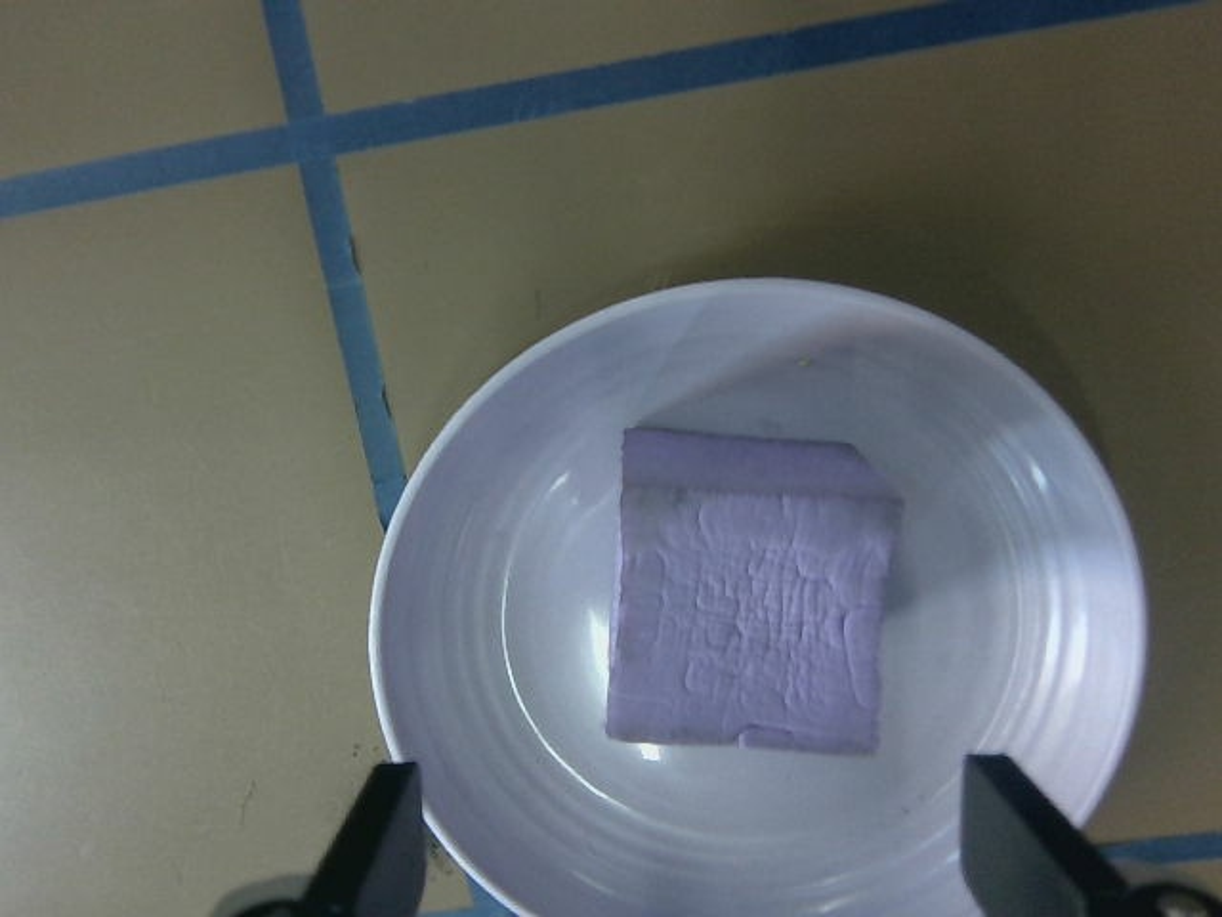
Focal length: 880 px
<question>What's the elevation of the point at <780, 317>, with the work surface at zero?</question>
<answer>2.1 cm.</answer>
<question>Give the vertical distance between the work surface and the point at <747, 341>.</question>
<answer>1.6 cm.</answer>
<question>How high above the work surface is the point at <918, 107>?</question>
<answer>0.0 cm.</answer>
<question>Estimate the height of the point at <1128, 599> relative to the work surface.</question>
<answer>3.3 cm.</answer>
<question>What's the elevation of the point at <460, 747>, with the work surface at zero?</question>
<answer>2.6 cm.</answer>
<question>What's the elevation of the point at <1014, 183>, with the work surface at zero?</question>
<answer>0.0 cm.</answer>
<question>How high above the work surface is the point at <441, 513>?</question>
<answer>2.5 cm.</answer>
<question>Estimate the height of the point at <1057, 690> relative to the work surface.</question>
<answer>1.5 cm.</answer>
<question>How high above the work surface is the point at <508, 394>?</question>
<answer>2.6 cm.</answer>
